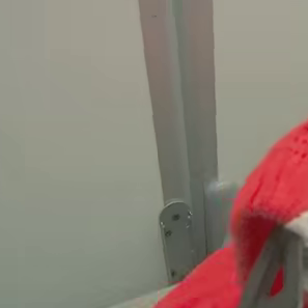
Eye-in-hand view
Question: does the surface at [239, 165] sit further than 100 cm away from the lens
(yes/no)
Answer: no

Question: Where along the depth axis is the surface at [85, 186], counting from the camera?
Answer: Depth: 51.6 cm.

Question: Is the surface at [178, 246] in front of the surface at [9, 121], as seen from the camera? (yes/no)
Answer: no

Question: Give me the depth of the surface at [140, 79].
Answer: Its depth is about 48.8 cm.

